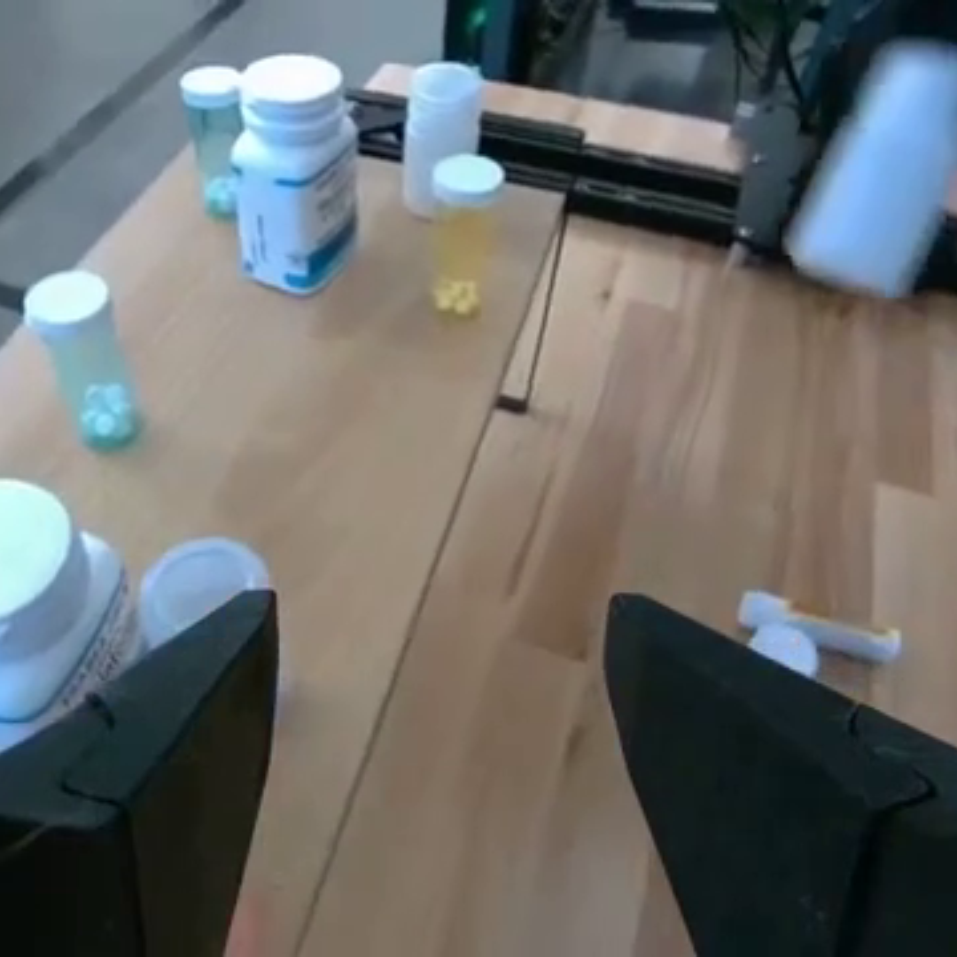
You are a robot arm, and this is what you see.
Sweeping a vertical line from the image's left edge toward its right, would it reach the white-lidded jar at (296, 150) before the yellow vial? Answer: yes
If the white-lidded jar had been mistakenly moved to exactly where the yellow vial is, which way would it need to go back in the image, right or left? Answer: left
